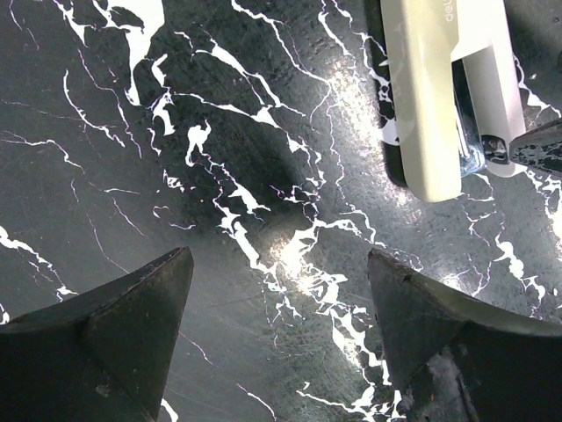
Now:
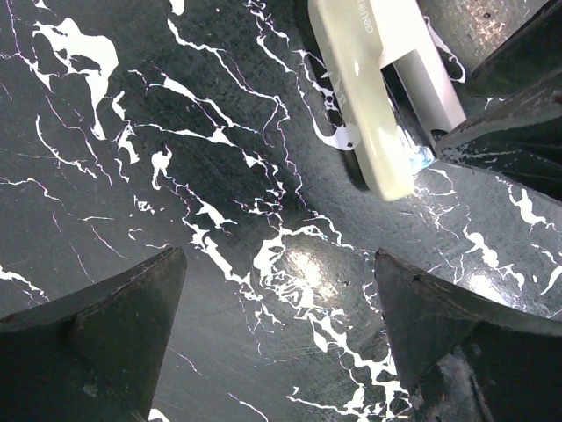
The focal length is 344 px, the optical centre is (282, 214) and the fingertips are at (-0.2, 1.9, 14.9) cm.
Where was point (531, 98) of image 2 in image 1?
out of view
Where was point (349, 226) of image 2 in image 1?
[385, 224]
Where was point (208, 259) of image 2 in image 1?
[235, 245]
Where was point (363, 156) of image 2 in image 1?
[411, 153]
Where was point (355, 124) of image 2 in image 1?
[406, 118]
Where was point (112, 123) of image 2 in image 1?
[150, 88]
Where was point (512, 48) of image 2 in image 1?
out of view
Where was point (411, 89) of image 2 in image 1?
[474, 88]
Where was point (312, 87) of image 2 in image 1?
[368, 74]
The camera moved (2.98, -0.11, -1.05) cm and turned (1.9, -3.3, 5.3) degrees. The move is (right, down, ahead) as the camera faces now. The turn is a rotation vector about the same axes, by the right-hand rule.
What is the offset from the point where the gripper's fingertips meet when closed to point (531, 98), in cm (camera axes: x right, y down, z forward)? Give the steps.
Same point in image 1: out of view, so can't triangulate
Depth by eye ≈ 10.3 cm
Right of the camera = (x − centre x) × depth ÷ focal length = (531 − 282) × 10.3 ÷ 344 = 7.5 cm
Down from the camera = (y − centre y) × depth ÷ focal length = (98 − 214) × 10.3 ÷ 344 = -3.5 cm
From the fingertips = (right, down, depth) − fingertips = (7.5, -3.5, 10.3) − (-0.2, 1.9, 14.9) = (7.7, -5.4, -4.6) cm
Between the fingers? no
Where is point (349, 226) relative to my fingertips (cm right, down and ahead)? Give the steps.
Same point in image 1: (385, 224)
Lens distortion: small
Without the rotation = (385, 224) rotated by (-1.9, 3.3, -5.3) degrees = (408, 225)
Disparity in x = 408 − 349 = 59 px
Pixels from centre = 408 − 282 = 126 px
Depth = (focal length × move right − pixels from centre × move ahead) ÷ disparity = (344 × 2.98 − 126 × (-1.05)) ÷ 59 = (1025.12 − (-132.3)) ÷ 59 = 1157.42 ÷ 59 = 19.6 cm
Right of the camera = (x − centre x) × depth ÷ focal length = (349 − 282) × 19.6 ÷ 344 = 3.8 cm
Down from the camera = (y − centre y) × depth ÷ focal length = (226 − 214) × 19.6 ÷ 344 = 0.7 cm
From the fingertips = (right, down, depth) − fingertips = (3.8, 0.7, 19.6) − (-0.2, 1.9, 14.9) = (4.0, -1.2, 4.7) cm
Between the fingers? no
